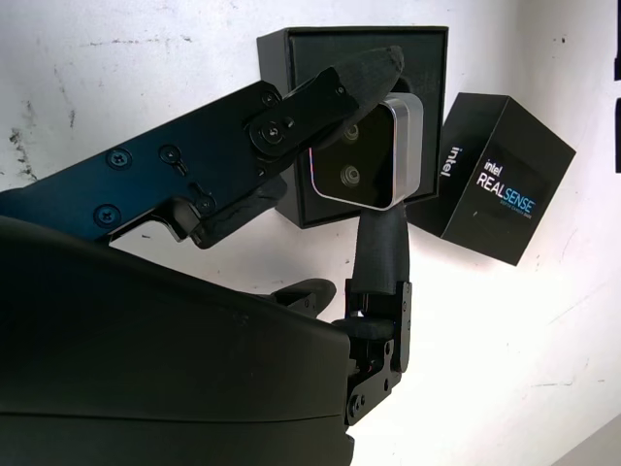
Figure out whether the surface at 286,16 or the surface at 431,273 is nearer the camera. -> surface at 286,16
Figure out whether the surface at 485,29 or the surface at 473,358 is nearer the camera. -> surface at 485,29
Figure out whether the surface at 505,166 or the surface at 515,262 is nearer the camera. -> surface at 505,166
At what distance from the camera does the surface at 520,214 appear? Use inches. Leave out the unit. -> 10.5
